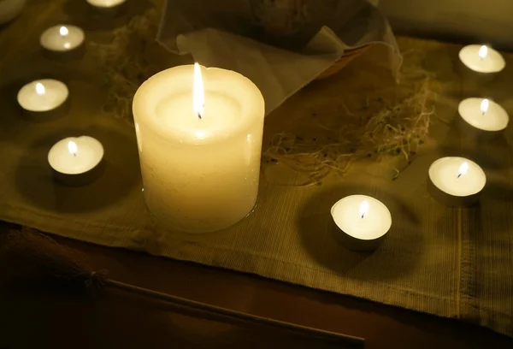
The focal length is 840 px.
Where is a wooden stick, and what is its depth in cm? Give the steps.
Pixel: (238, 315)
Edges: (105, 281), (362, 343)
Size in the image = √((362 − 105)² + (343 − 281)²) = 264 px
Actual size ≈ 15.3 cm
Depth = focal length × actual size / size in the image = 840 × 15.3 / 264 = 48.7 cm
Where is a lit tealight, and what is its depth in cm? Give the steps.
Pixel: (361, 221)
Edges: (333, 205), (384, 235)
Size in the image = √((384 − 333)² + (235 − 205)²) = 59 px
Actual size ≈ 3.8 cm
Depth = focal length × actual size / size in the image = 840 × 3.8 / 59 = 54.1 cm
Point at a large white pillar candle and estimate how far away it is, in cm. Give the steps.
Pixel: (198, 147)
Edges: (197, 67), (202, 231)
Size in the image = √((202 − 197)² + (231 − 67)²) = 164 px
Actual size ≈ 9.9 cm
Depth = focal length × actual size / size in the image = 840 × 9.9 / 164 = 50.7 cm
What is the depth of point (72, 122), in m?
0.615
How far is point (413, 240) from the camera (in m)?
0.543
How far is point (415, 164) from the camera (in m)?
0.596
